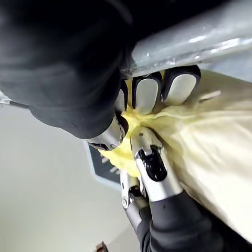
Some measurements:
Tell me the distance between the pale husk located at 247,158 and the spot at 176,176. Report lengths in centimeters.
4.4 centimeters
Need the closer of the pale husk located at 247,158 and the spot at 152,124 to the camera.
The pale husk located at 247,158
please estimate depth for the spot at 236,123
Report lengths in centimeters.
10.8 centimeters
is the spot at 176,176 more distant from the lens than the spot at 28,96
Yes or no?
Yes
What's the camera depth reading for the spot at 231,127, in centimeters?
10.8 centimeters
